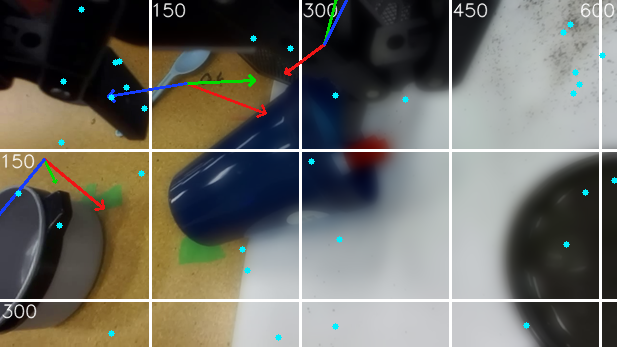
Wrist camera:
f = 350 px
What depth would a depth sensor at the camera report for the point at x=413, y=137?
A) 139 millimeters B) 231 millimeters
B

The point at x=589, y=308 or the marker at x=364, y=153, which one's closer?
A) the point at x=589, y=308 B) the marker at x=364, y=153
A

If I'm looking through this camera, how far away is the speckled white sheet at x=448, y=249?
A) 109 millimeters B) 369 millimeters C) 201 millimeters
C

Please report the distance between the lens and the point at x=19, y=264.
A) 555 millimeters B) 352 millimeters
B

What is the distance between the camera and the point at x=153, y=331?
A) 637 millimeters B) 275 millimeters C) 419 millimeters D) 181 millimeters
B

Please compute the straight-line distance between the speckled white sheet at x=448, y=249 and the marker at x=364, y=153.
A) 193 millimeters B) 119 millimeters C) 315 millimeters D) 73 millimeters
D

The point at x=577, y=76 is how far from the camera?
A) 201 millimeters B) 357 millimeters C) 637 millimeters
A

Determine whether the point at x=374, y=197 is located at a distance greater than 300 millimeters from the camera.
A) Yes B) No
B

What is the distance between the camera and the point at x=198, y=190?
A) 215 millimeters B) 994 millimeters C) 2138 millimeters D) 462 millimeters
A

